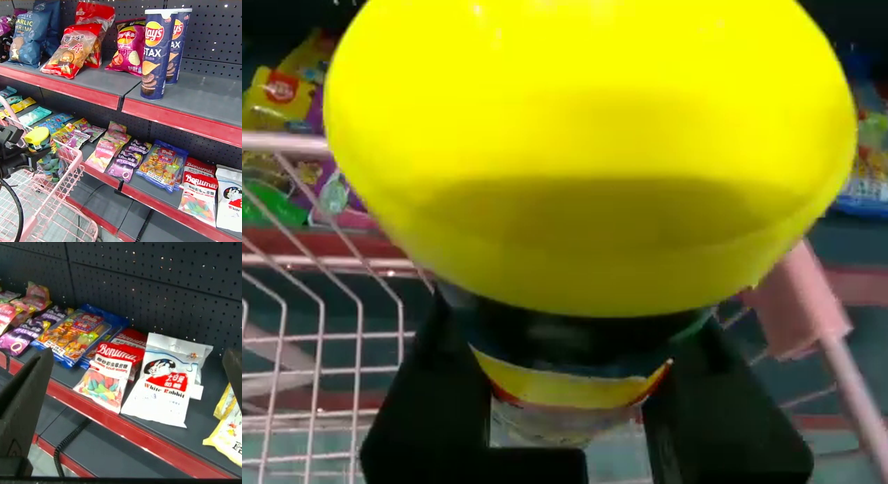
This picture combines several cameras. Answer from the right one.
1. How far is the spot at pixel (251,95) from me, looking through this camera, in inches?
16.8 inches
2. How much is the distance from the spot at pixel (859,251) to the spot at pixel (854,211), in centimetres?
3.9 centimetres
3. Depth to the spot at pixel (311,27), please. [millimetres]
490 millimetres
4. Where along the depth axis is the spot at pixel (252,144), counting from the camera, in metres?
0.148 metres
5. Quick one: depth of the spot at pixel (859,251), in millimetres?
453 millimetres
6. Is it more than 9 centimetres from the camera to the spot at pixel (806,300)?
yes
